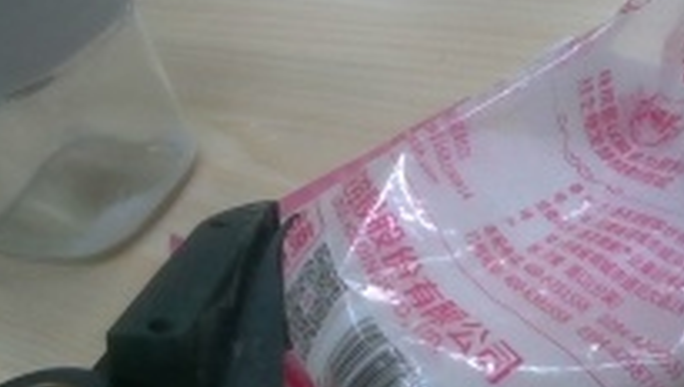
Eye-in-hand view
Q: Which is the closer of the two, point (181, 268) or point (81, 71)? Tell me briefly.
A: Point (181, 268) is closest.
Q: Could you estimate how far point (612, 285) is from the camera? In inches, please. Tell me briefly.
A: 5 inches.
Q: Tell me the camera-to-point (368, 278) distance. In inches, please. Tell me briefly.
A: Point (368, 278) sits about 6 inches away.
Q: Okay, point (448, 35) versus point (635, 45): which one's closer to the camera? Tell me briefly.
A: Point (635, 45), I think.
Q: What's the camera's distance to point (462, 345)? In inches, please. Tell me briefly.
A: Close to 5 inches.
